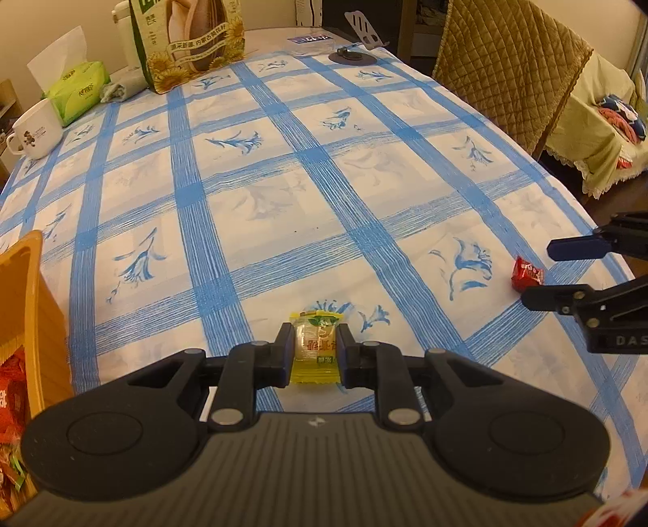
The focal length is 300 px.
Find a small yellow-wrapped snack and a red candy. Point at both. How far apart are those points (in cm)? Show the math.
Small yellow-wrapped snack: at (315, 350), depth ~ 13.8 cm
Red candy: at (527, 275), depth ~ 18.0 cm
Difference in the image plane ~ 15.7 cm
Depth difference = 18.0 - 13.8 = 4.2 cm
Total distance = sqrt(difference in the image plane**2 + depth difference**2) = sqrt(15.7**2 + 4.2**2) = 16.3 cm
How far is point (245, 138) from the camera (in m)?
0.300
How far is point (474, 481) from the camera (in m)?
0.037
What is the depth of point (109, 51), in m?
0.732
